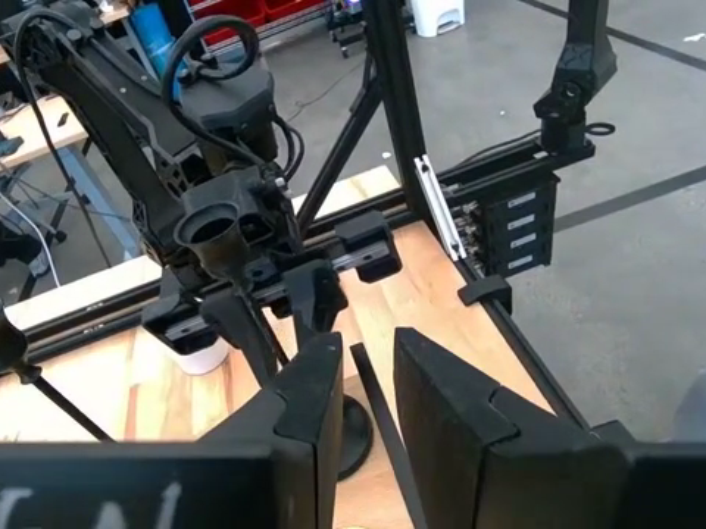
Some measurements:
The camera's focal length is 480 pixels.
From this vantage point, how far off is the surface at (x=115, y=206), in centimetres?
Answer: 218.2
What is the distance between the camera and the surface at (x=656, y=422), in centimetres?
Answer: 123.4
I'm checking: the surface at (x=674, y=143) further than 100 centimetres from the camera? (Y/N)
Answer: Y
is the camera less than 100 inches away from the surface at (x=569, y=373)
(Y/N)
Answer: Y
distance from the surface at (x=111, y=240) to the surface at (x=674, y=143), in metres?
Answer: 2.573
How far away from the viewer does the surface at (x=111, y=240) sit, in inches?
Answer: 91.3
